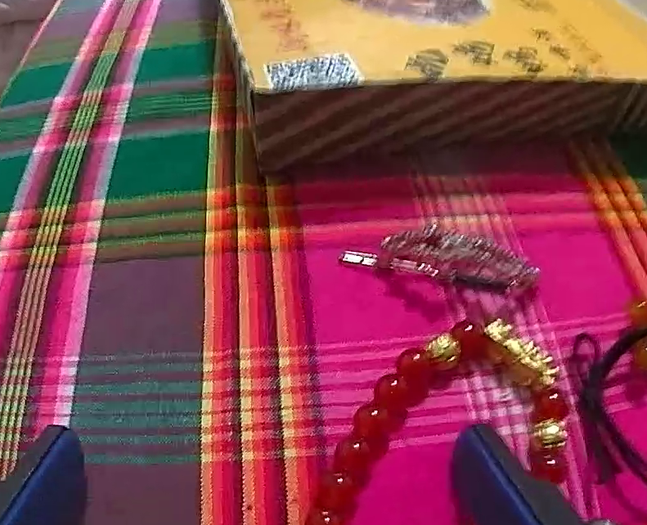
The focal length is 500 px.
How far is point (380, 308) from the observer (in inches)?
5.62

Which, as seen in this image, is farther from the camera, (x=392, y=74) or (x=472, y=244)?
(x=392, y=74)

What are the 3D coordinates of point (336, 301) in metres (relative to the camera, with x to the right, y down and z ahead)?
(0.004, 0.011, 0.144)

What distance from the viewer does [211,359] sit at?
13.1 centimetres

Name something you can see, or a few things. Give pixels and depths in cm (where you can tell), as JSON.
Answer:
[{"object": "black cord", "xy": [594, 395]}, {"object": "silver hair clip", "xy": [447, 261], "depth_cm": 15.1}, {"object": "red bead bracelet", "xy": [357, 469]}]

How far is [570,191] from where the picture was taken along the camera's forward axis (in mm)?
176

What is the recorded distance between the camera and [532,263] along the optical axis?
0.508ft

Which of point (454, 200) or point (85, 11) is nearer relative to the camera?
point (454, 200)

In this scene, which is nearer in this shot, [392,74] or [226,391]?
[226,391]

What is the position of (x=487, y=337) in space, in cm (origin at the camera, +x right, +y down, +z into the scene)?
(4.5, 2.0, 13.0)

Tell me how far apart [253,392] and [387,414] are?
0.114 ft

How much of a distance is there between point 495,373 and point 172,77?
183mm

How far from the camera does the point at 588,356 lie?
5.31 inches

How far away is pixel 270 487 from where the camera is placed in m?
0.111

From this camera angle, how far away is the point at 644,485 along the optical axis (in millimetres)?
111

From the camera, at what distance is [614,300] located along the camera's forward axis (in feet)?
0.483

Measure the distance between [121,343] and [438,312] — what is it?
9.1 cm

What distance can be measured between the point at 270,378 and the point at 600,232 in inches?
5.06
